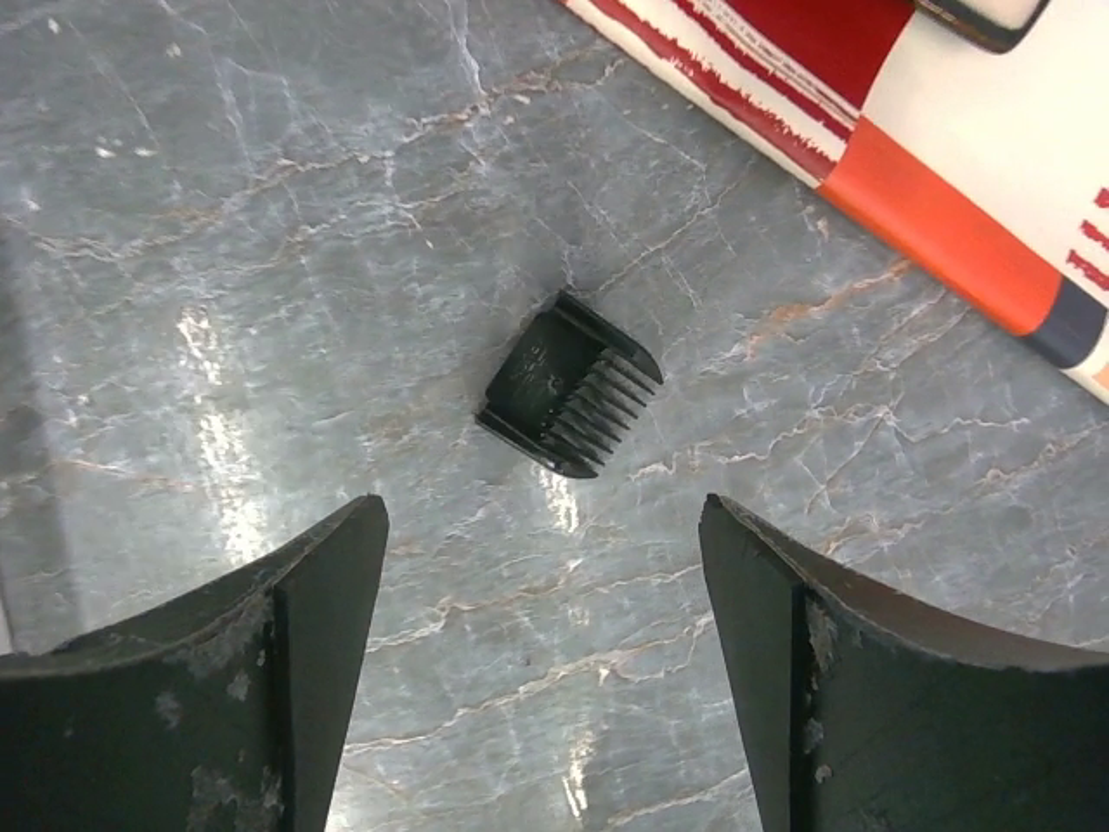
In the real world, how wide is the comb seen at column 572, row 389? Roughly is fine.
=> 5 centimetres
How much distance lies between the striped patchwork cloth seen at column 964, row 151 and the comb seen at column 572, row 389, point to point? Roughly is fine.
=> 15 centimetres
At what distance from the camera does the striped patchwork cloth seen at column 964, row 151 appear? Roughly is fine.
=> 22 centimetres
